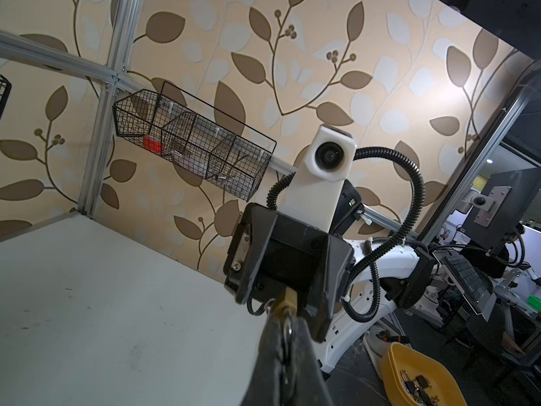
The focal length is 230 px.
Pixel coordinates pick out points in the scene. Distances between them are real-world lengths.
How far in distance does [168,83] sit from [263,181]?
1.241 feet

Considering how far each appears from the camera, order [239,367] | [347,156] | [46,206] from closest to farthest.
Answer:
[347,156]
[239,367]
[46,206]

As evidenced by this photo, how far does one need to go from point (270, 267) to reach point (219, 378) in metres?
0.458

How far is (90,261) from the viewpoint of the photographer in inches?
24.86

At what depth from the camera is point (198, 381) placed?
0.486 metres

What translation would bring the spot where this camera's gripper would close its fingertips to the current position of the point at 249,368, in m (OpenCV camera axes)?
(-0.056, 0.322, 0.457)

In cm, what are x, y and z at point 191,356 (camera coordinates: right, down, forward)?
(-17.5, 32.2, 52.2)

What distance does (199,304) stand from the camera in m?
0.650

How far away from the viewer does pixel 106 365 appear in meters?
0.451

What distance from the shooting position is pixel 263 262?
188 millimetres

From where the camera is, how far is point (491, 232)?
0.547 meters

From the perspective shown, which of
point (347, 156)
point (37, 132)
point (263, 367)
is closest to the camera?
point (263, 367)

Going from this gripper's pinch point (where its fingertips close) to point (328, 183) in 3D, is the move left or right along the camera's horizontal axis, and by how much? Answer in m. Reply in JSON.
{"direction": "right", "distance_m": 0.042}

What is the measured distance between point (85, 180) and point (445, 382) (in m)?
1.290

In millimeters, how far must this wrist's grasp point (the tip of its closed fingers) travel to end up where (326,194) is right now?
118

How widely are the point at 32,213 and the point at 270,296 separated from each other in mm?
797

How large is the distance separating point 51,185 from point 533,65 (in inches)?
51.85

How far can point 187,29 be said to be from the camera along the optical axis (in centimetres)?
64.6

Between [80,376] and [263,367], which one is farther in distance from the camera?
[80,376]

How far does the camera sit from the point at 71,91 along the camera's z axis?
0.615m

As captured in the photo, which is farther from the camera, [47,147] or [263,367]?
[47,147]

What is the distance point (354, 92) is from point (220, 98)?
15.18 inches

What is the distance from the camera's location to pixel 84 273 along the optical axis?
59.4 cm

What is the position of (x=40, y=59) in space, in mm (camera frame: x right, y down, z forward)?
(-468, -275, 502)

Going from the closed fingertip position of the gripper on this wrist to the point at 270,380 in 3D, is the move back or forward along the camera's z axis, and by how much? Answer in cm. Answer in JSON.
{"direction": "back", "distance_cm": 3.0}

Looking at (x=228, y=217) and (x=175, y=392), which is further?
(x=228, y=217)

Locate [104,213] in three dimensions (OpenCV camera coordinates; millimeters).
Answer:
(-572, 36, 837)
